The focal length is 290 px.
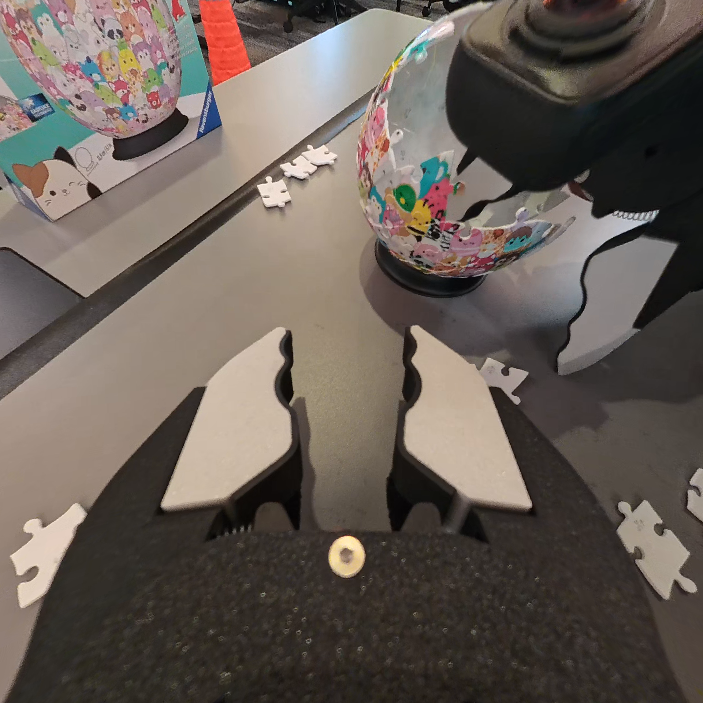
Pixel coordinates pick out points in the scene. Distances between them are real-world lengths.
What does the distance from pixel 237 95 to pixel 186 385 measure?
1.209 feet

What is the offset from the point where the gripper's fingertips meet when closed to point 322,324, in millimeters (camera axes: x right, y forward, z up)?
(-18, 58, 9)

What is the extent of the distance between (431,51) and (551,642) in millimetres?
201

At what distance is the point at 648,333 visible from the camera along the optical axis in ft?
0.684

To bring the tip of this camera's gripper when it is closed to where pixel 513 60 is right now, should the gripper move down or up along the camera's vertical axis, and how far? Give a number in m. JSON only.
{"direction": "up", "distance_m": 0.048}

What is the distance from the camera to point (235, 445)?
0.073 metres

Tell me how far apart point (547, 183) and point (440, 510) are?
0.079 m

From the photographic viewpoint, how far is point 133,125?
24.9 centimetres

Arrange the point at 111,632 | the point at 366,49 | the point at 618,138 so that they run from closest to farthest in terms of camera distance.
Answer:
the point at 111,632 < the point at 618,138 < the point at 366,49

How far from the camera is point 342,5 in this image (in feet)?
7.844

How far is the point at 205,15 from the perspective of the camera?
1.267 metres

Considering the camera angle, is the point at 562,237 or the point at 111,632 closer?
the point at 111,632

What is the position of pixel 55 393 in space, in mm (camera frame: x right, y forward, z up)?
(-170, 169, -24)

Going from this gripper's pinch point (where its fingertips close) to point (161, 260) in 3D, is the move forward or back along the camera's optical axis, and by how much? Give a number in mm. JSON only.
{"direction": "forward", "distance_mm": 78}

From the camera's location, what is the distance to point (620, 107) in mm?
56

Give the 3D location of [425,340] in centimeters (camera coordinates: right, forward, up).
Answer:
(2.9, 11.3, 0.4)

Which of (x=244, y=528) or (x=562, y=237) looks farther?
(x=562, y=237)

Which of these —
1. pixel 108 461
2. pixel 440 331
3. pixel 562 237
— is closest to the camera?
pixel 108 461

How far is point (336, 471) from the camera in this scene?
15.7 cm

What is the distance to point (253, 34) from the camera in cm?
217.3

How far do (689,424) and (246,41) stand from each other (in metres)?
3.124

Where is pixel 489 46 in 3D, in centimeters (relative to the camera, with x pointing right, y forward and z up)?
(2.8, 6.1, 6.3)

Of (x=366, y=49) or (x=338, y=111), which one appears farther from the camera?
(x=366, y=49)

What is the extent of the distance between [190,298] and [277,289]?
0.198ft

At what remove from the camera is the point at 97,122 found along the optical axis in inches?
8.99

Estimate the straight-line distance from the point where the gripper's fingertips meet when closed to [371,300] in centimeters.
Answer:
7.6

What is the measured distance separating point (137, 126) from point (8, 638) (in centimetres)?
33.8
